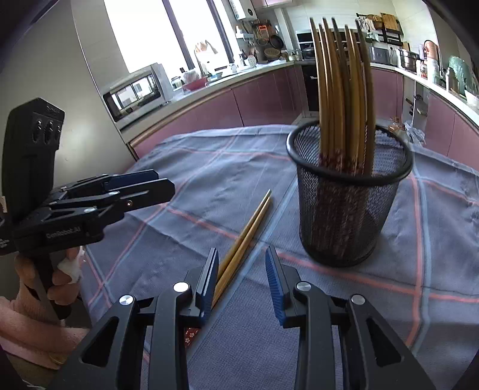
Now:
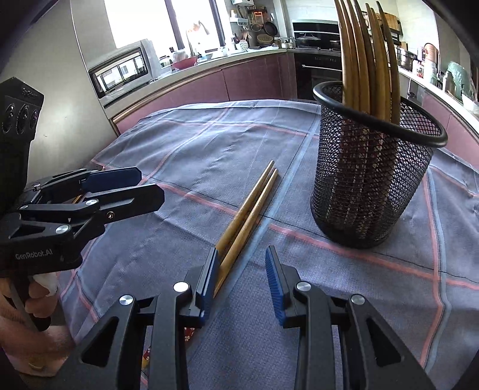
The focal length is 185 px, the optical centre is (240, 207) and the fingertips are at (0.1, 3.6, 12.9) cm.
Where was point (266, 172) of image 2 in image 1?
[263, 200]
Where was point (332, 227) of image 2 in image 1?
[314, 250]
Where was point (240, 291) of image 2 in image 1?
[236, 300]
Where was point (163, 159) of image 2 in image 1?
[178, 188]
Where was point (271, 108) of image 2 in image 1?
[273, 134]
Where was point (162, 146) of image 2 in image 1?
[177, 175]
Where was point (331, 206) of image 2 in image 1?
[312, 232]
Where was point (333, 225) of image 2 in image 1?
[315, 248]
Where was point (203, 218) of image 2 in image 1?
[211, 242]
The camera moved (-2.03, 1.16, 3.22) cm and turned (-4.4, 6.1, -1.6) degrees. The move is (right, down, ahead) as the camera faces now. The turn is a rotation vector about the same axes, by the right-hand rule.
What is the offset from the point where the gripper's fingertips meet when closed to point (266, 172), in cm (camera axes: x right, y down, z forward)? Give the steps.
In image 1: (263, 200)
Lens distortion: small
Corrected for the turn = (263, 200) rotated by (4.4, -6.1, 1.6) degrees = (244, 186)
Parallax in x = 244 − 266 = -22 px
Pixels from centre = 244 − 240 = 4 px
Depth = (focal length × move right − pixels from centre × move ahead) / parallax = (185 × (-2.03) − 4 × 3.22) / (-22) = (-375.55 − 12.88) / (-22) = -388.43 / (-22) = 17.7 cm
Right of the camera ≈ 2.5 cm
Down from the camera ≈ -3.5 cm
Offset = (right, down, depth) − fingertips = (2.5, -3.5, 17.7) − (0.1, 3.6, 12.9) = (2.4, -7.1, 4.8) cm
Between the fingers? no
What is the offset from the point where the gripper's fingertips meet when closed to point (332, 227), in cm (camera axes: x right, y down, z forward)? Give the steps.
In image 1: (314, 250)
Lens distortion: small
Corrected for the turn = (314, 250) rotated by (4.4, -6.1, 1.6) degrees = (290, 236)
Parallax in x = 290 − 332 = -42 px
Pixels from centre = 290 − 240 = 50 px
Depth = (focal length × move right − pixels from centre × move ahead) / parallax = (185 × (-2.03) − 50 × 3.22) / (-42) = (-375.55 − 161) / (-42) = -536.55 / (-42) = 12.8 cm
Right of the camera ≈ 7.0 cm
Down from the camera ≈ 1.5 cm
Offset = (right, down, depth) − fingertips = (7.0, 1.5, 12.8) − (0.1, 3.6, 12.9) = (6.9, -2.1, -0.1) cm
Between the fingers? no
